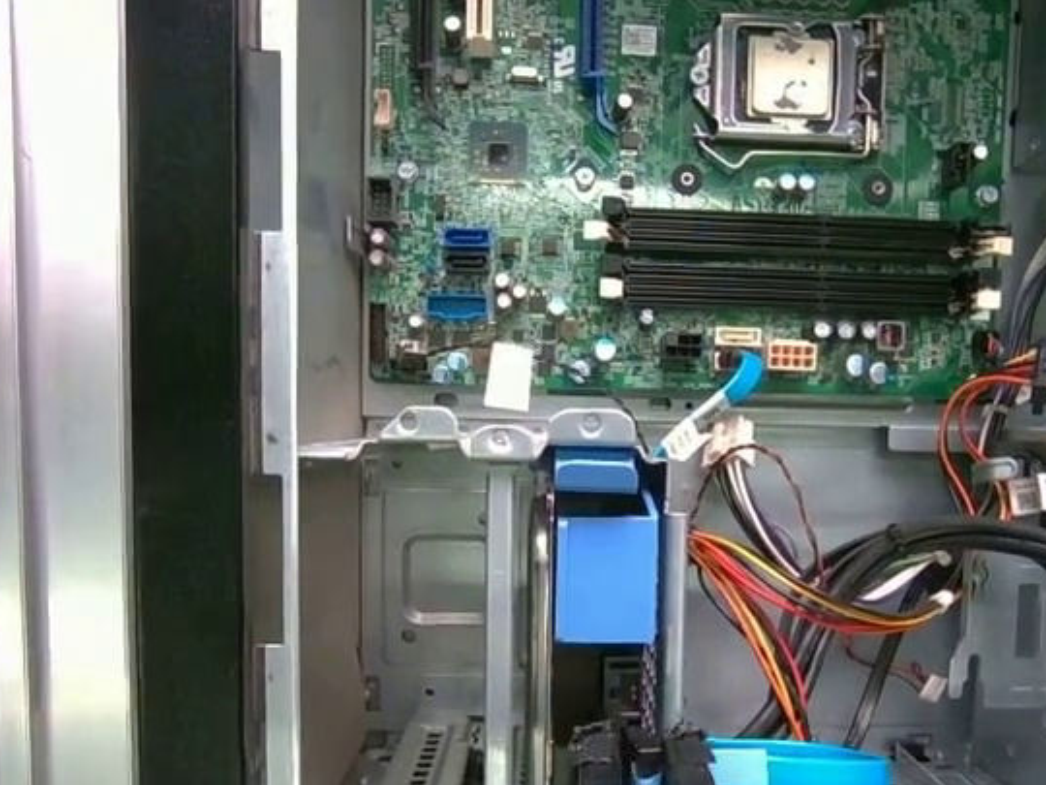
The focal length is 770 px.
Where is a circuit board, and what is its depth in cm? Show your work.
Location: (527, 117)
Edges: (369, 189), (999, 198)
Apparent size = √((999 − 369)² + (198 − 189)²) = 630 px
Physical size ≈ 24.5 cm
Distance = focal length × physical size / apparent size = 770 × 24.5 / 630 = 29.9 cm
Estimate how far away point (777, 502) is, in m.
0.32
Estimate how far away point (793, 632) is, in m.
0.26
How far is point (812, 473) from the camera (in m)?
0.32
